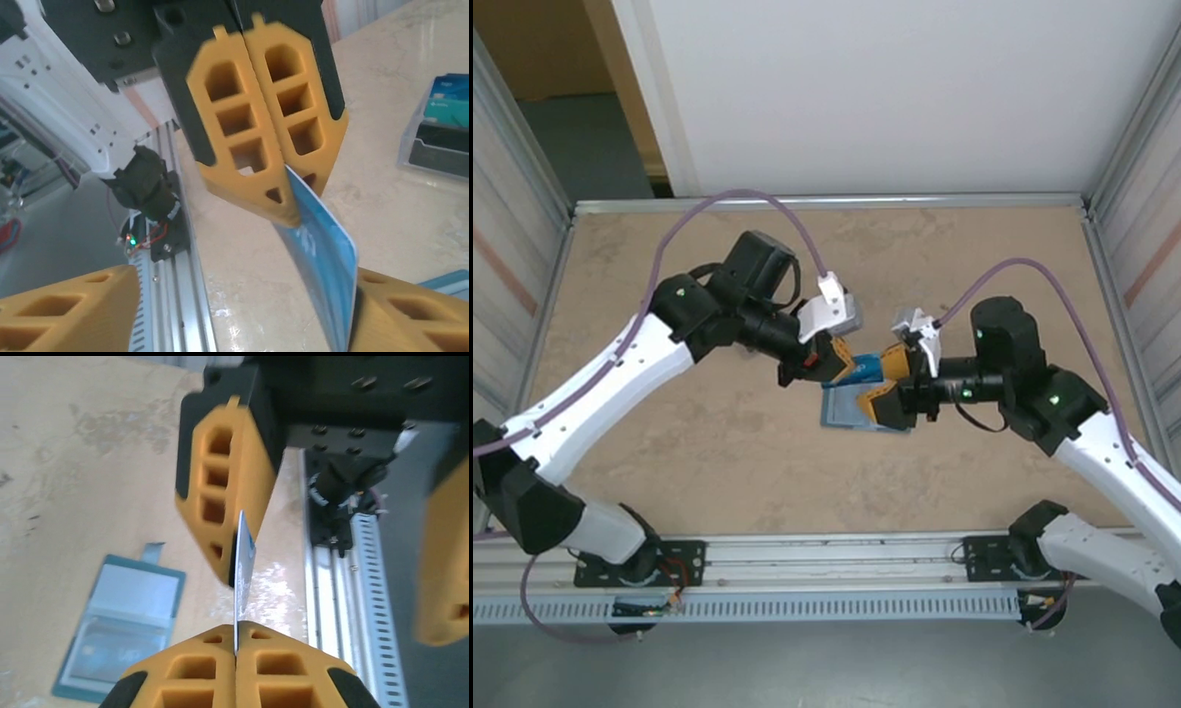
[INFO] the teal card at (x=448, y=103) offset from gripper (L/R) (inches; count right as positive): 10.8
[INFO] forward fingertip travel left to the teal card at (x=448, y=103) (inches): 12.1
